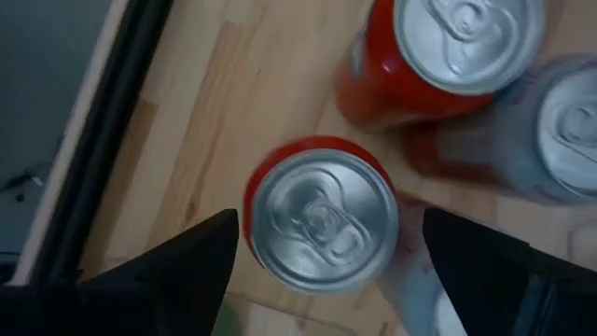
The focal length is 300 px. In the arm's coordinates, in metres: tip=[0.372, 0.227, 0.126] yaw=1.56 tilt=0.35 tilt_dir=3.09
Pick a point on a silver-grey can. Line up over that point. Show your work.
Silver-grey can: at (320, 224)
Going straight down, the gripper lands at: (328, 223)
Error right in the image: about -0.003 m
Error up in the image: about 0.000 m
Image right, in the arm's axes = (cos(yaw), sin(yaw)) = (cos(1.56), sin(1.56)) = (0.011, 1.000)
Image up, in the arm's axes = (-sin(yaw), cos(yaw)) = (-1.000, 0.011)
Move = error right * image right + error up * image up = -0.003 * (0.011, 1.000) + 0.000 * (-1.000, 0.011) = (0.000, -0.003) m
Goal = tip + move = (0.372, 0.227) + (0.000, -0.003) = (0.372, 0.224) m
Length of the move = sqrt(0.000^2 + (-0.003)^2) = 0.003 m
Lined up before moving (within 0.02 m)? 0.003 < 0.02, so yes
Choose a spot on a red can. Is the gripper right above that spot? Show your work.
Red can: at (436, 54)
Going straight down, the gripper lands at: (328, 223)
Error right in the image: about 0.038 m
Error up in the image: about 0.060 m
Image right, in the arm's axes = (cos(yaw), sin(yaw)) = (cos(1.56), sin(1.56)) = (0.011, 1.000)
Image up, in the arm's axes = (-sin(yaw), cos(yaw)) = (-1.000, 0.011)
Move = error right * image right + error up * image up = 0.038 * (0.011, 1.000) + 0.060 * (-1.000, 0.011) = (-0.060, 0.039) m
Goal = tip + move = (0.372, 0.227) + (-0.060, 0.039) = (0.312, 0.266) m
Length of the move = sqrt((-0.060)^2 + 0.039^2) = 0.072 m
Lined up (within 0.02 m)? 0.072 >= 0.02, so no
